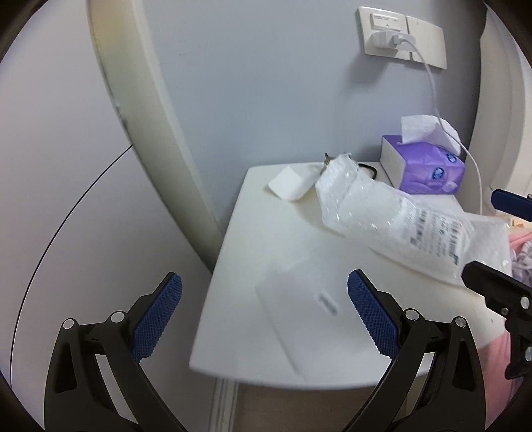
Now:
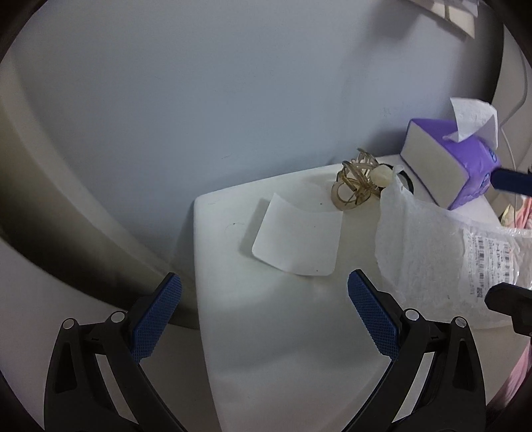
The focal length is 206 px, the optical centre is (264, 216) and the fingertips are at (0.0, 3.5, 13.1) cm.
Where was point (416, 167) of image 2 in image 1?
[385, 167]
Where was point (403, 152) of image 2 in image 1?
[381, 159]
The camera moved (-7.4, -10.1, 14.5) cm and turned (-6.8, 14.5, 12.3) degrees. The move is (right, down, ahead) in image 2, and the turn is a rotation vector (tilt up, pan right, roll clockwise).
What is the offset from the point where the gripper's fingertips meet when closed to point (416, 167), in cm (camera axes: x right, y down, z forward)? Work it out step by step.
Match in image 1: (385, 167)
Lens distortion: too large to triangulate
Depth by eye ≈ 18.6 cm
Right of the camera ≈ 17.6 cm
Down from the camera ≈ -5.7 cm
Offset = (right, down, depth) - fingertips = (17.6, -5.7, 18.6) - (0.0, 3.5, 13.1) = (17.6, -9.2, 5.5) cm
Would the fingertips close on that exact spot? no
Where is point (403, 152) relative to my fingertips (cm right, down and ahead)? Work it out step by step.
Match in image 1: (381, 159)
Lens distortion: too large to triangulate
Depth by eye ≈ 20.1 cm
Right of the camera ≈ 17.1 cm
Down from the camera ≈ -7.8 cm
Offset = (right, down, depth) - fingertips = (17.1, -7.8, 20.1) - (0.0, 3.5, 13.1) = (17.1, -11.3, 7.0) cm
Would the fingertips close on that exact spot? no
